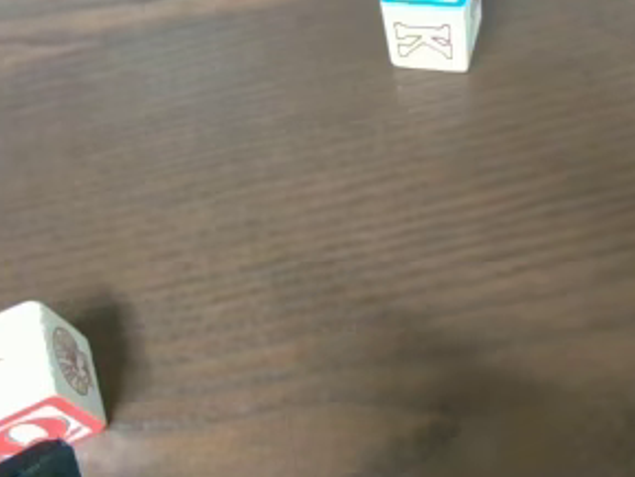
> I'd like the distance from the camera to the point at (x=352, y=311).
21.3 centimeters
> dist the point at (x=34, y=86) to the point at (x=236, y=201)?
10.9 centimeters
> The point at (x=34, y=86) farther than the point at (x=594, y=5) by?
4.1 centimeters
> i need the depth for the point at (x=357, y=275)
21.9 centimeters
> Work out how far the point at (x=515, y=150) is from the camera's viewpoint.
22.9 centimeters
